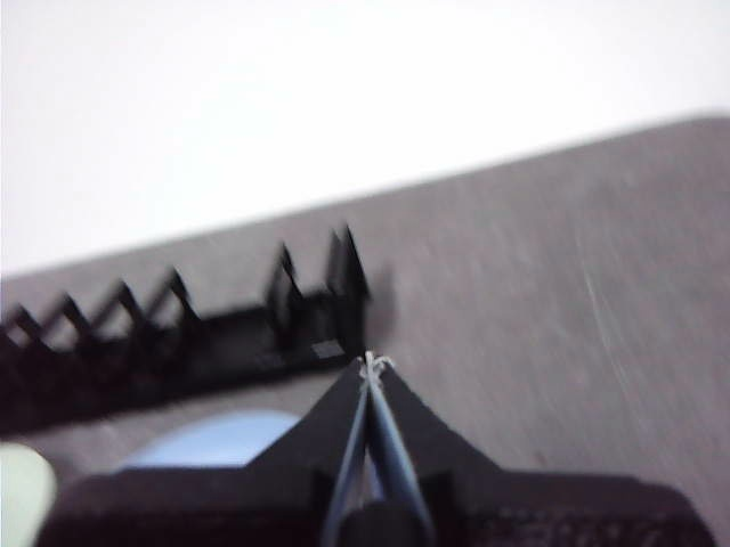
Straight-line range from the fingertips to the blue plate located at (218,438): 27.6 centimetres.
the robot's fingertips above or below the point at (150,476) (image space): Above.
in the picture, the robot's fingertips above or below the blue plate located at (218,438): Above.
